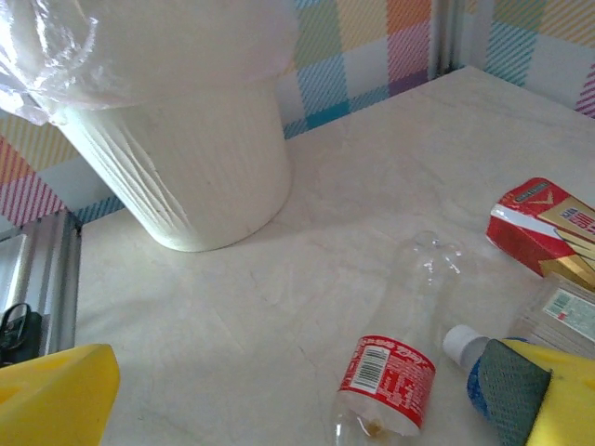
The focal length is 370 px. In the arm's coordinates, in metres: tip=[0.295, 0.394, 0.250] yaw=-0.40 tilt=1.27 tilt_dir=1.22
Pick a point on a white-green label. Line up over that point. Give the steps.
White-green label: pixel (567, 307)
Where the gripper would land: below the picture
Error right in the picture: about 0.169 m
Error up in the picture: about 0.104 m
Picture right, in the arm's axes = (cos(yaw), sin(yaw)) = (cos(-0.40), sin(-0.40)) = (0.921, -0.389)
Picture up, in the arm's axes = (-sin(yaw), cos(yaw)) = (0.389, 0.921)
Move = error right * picture right + error up * picture up = 0.169 * (0.921, -0.389) + 0.104 * (0.389, 0.921) = (0.196, 0.030) m
New position = tip + move = (0.295, 0.394) + (0.196, 0.030) = (0.491, 0.424) m
Length of the move = sqrt(0.196^2 + 0.030^2) = 0.198 m
Lined up before the move (within 0.02 m)? 0.198 >= 0.02, so no
